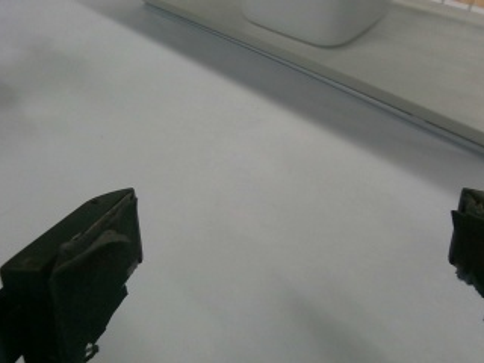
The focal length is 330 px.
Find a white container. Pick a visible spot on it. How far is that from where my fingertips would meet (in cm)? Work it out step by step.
Where the fingertips would meet: pixel (291, 200), depth ≈ 11.2 cm
White container: pixel (325, 23), depth ≈ 25.2 cm
Forward = object depth − fingertip depth = 25.2 − 11.2 = 14.0 cm
Right of the fingertips ≈ 3.8 cm
Down from the fingertips ≈ -12.8 cm
Straight-line distance = √(forward² + right² + down²) = √(14.0² + 3.8² + (-12.8)²) = 19.3 cm
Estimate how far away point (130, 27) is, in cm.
34.5
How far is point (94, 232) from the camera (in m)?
0.068
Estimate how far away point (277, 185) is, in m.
0.205
